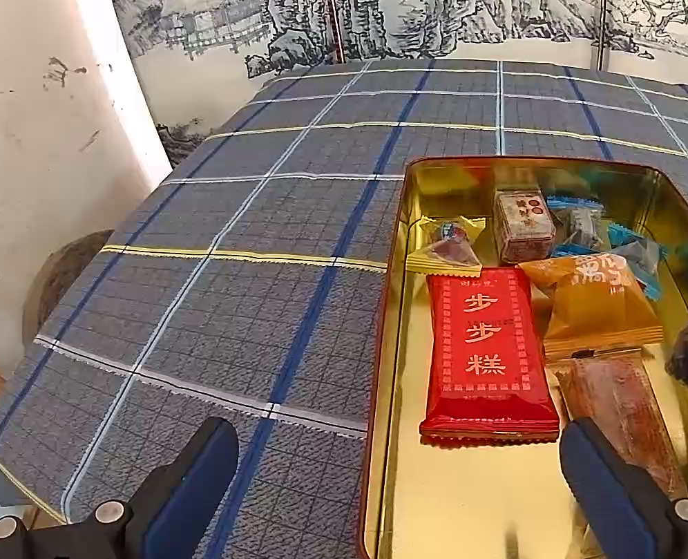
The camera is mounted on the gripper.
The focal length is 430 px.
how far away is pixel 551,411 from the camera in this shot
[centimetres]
16.5 centimetres.
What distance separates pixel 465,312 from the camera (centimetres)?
21.1 centimetres.
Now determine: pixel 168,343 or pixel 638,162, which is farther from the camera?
Pixel 638,162.
